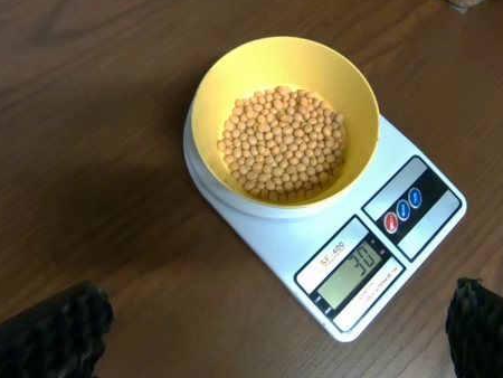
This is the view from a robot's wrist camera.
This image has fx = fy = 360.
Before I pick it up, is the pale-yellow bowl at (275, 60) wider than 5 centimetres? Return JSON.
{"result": true}

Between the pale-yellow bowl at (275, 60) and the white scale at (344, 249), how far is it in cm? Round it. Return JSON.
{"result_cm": 15}

